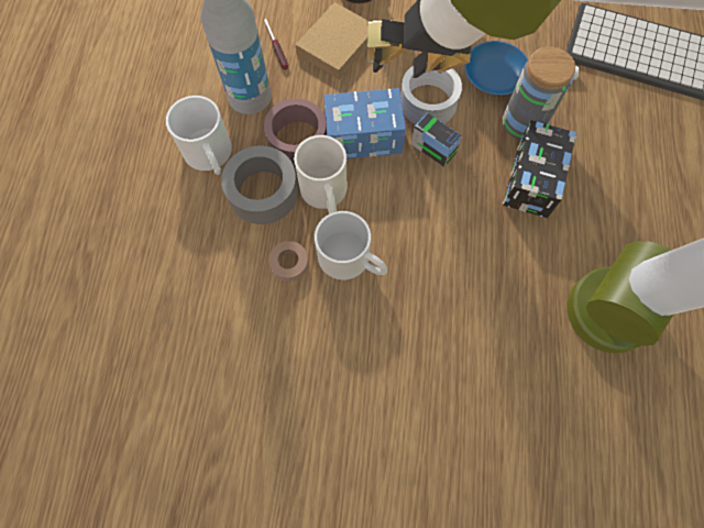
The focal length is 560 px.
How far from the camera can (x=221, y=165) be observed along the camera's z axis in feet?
3.05

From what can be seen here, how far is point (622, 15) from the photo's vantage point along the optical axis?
101.1 cm

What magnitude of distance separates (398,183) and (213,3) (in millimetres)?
378

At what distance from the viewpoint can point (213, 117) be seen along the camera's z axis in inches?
35.80

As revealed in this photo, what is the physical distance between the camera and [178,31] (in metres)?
1.02

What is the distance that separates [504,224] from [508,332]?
0.17m

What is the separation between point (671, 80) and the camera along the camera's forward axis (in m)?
0.96

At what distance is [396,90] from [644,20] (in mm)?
500

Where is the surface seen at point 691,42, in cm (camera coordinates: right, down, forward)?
(60.2, -39.3, 99.2)

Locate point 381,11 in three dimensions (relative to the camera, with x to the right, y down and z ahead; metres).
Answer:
(0.054, -0.469, 1.038)

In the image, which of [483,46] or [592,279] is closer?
[592,279]

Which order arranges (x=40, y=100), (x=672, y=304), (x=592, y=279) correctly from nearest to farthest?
(x=672, y=304) → (x=592, y=279) → (x=40, y=100)

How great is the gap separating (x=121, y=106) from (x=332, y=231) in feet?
1.45

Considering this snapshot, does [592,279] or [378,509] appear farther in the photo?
[592,279]

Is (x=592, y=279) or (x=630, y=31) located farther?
(x=630, y=31)

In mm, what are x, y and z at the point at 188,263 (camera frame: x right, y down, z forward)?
(-254, -1, 870)

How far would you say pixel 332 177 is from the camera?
0.81 m

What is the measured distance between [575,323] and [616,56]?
502mm

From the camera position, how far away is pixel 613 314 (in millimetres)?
727

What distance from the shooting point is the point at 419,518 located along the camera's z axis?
2.444 ft

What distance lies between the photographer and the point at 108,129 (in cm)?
95.3

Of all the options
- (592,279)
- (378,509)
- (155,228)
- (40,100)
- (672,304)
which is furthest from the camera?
(40,100)

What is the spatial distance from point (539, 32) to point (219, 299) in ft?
2.44
